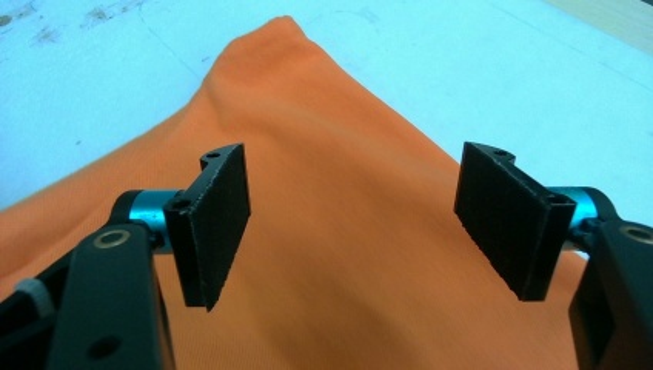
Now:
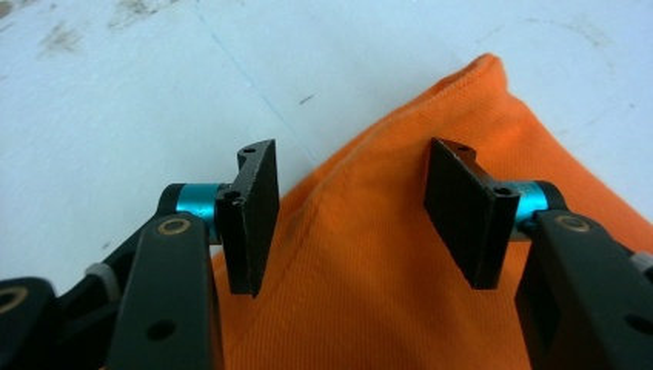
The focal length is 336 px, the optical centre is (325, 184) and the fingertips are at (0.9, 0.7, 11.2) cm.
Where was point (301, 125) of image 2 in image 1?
[202, 72]
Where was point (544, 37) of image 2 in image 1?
[344, 19]
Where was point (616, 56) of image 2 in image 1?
[381, 26]
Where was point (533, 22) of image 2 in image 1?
[339, 12]
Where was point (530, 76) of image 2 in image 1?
[335, 39]
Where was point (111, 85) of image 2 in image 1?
[82, 59]
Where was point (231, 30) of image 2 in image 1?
[161, 25]
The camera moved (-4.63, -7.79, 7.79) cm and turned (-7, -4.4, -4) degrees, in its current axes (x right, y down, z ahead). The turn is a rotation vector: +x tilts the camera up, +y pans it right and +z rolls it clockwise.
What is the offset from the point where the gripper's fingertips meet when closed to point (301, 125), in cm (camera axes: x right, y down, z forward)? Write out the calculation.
Same point in image 1: (202, 72)
Lens distortion: small
Corrected for the turn = (202, 72) rotated by (7, 4.4, 4) degrees = (235, 20)
Shift in y = 20 - 125 = -105 px
Pixels from centre = 20 - 184 = -164 px
Depth = (focal length * move down - pixels from centre * move ahead) / shift = (336 * (-7.79) - (-164) * 7.79) / (-105) = (-2617.44 - (-1277.56)) / (-105) = -1339.88 / (-105) = 12.8 cm
Right of the camera = (x - centre x) * depth / focal length = (301 - 325) * 12.8 / 336 = -0.9 cm
Down from the camera = (y - centre y) * depth / focal length = (125 - 184) * 12.8 / 336 = -2.2 cm
Offset = (right, down, depth) - fingertips = (-0.9, -2.2, 12.8) - (0.9, 0.7, 11.2) = (-1.8, -2.9, 1.6) cm
If I closed now, would that point be between the fingertips? no
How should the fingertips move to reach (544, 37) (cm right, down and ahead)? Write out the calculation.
Same point in image 1: (344, 19)
Lens distortion: small
Corrected for the turn = (344, 19) rotated by (7, 4.4, 4) degrees = (386, -34)
Shift in x = 386 - 544 = -158 px
Pixels from centre = 386 - 325 = 61 px
Depth = (focal length * move right - pixels from centre * move ahead) / shift = (336 * (-4.63) - 61 * 7.79) / (-158) = (-1555.68 - 475.19) / (-158) = -2030.87 / (-158) = 12.9 cm
Right of the camera = (x - centre x) * depth / focal length = (544 - 325) * 12.9 / 336 = 8.4 cm
Down from the camera = (y - centre y) * depth / focal length = (37 - 184) * 12.9 / 336 = -5.6 cm
Offset = (right, down, depth) - fingertips = (8.4, -5.6, 12.9) - (0.9, 0.7, 11.2) = (7.5, -6.3, 1.7) cm
If I closed now, would that point be between the fingertips? no
